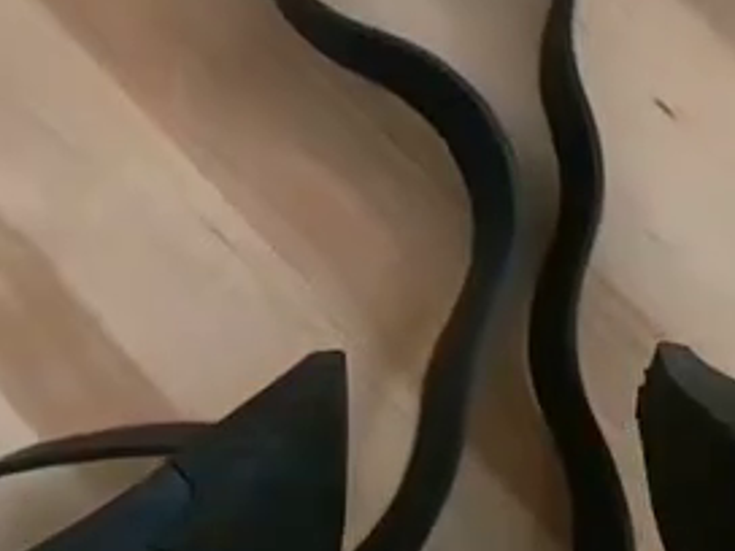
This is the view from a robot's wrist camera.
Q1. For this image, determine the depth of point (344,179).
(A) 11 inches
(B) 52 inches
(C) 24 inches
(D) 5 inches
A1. D

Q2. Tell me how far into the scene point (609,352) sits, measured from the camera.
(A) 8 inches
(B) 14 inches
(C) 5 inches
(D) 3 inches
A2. C

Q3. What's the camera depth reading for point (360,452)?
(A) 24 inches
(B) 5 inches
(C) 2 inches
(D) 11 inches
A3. B

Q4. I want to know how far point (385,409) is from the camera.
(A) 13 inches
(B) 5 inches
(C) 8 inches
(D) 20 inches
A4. B

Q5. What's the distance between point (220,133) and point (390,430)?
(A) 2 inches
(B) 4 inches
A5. A

